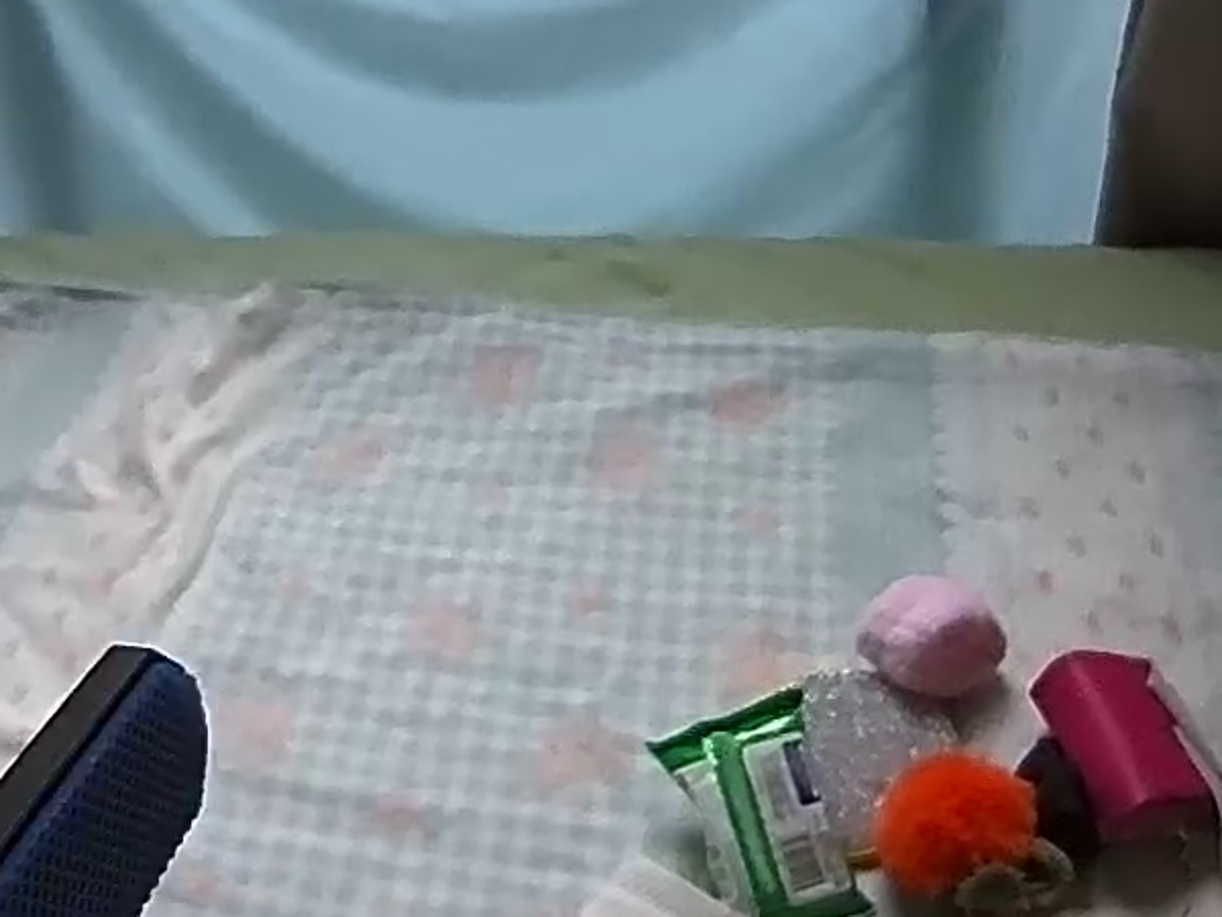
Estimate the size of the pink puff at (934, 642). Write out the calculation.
Actual span ≈ 6.3 cm
Edge pixels: (895, 689), (977, 593)
Span in the image = √((977 - 895)² + (689 - 593)²) = 126 px
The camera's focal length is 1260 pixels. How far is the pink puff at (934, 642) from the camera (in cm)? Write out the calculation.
Depth = focal length × actual span / span in the image = 1260 × 6.3 / 126 = 63.0 cm
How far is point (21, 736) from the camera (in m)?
0.58
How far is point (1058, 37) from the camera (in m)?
1.09
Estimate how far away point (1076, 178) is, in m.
1.16
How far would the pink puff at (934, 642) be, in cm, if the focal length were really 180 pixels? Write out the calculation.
Depth = focal length × actual span / span in the image = 180 × 6.3 / 126 = 9.0 cm
